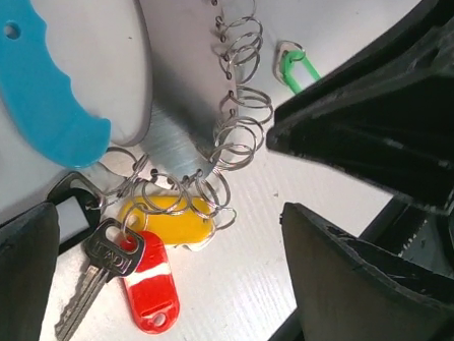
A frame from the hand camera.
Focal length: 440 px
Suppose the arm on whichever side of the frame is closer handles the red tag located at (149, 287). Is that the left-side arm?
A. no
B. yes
B
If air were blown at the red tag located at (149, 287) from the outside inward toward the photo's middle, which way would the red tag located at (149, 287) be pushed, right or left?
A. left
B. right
B
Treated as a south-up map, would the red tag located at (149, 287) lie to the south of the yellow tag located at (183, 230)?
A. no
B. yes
A
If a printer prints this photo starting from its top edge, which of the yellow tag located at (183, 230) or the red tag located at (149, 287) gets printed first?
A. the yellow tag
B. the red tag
A
